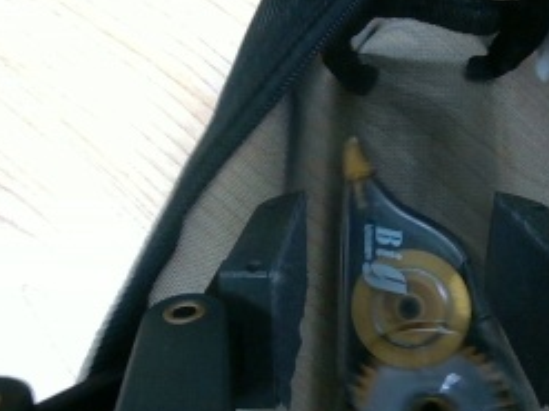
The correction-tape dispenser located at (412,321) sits 108 millimetres from the camera.
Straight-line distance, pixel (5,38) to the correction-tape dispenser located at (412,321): 167 millimetres.
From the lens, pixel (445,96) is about 152 millimetres away.
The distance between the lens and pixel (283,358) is 79 millimetres.
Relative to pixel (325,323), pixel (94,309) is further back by 27 millimetres.
